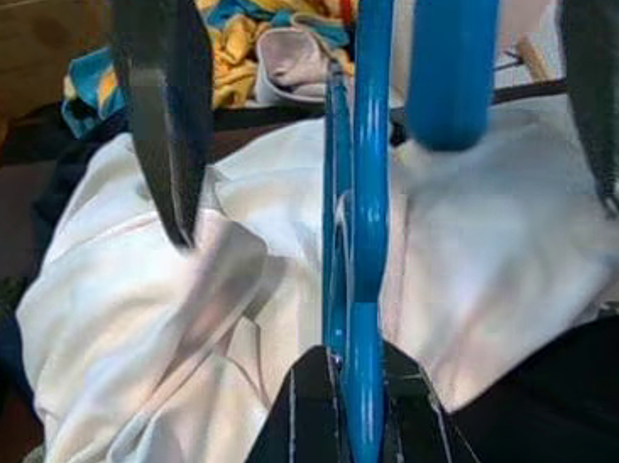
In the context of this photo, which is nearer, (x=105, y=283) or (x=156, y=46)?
(x=156, y=46)

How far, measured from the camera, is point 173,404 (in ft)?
0.746

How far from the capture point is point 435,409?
82 millimetres

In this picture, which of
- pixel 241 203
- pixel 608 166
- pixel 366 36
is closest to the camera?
pixel 366 36

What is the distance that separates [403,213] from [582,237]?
70 millimetres

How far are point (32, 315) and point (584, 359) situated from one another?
212mm

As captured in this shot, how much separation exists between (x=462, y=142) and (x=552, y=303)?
19.6 cm

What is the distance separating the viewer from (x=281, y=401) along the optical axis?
3.32 inches

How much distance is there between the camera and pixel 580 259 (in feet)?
0.859

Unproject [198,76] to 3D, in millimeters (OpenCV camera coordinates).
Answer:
(-22, -31, 142)

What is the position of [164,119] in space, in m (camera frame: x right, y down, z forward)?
(-0.027, -0.021, 0.128)

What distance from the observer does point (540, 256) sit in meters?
0.261

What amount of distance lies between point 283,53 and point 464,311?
1.662 feet

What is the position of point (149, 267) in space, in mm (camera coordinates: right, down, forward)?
(-61, 14, 263)

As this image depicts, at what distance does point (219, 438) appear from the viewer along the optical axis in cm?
22.4

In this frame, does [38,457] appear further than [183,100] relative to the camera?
Yes

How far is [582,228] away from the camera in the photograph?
0.893ft

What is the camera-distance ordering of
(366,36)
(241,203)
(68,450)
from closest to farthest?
1. (366,36)
2. (68,450)
3. (241,203)

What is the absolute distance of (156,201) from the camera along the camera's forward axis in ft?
0.433

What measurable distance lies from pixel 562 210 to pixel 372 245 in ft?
0.721

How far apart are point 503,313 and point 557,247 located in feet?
0.126

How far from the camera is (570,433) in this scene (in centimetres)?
23.0

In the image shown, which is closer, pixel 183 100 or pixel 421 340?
pixel 183 100
